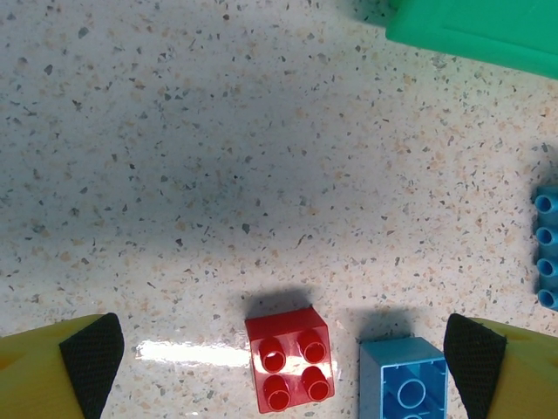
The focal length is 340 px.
> A person stands across from the camera looking straight at it. To that person, is the red lego at x=289, y=342 on the right or left side of the blue lego at x=404, y=371?
Right.
> If a person has spotted the red lego at x=289, y=342, is looking leftward in the picture the right advice for finding the blue lego at x=404, y=371?
No.
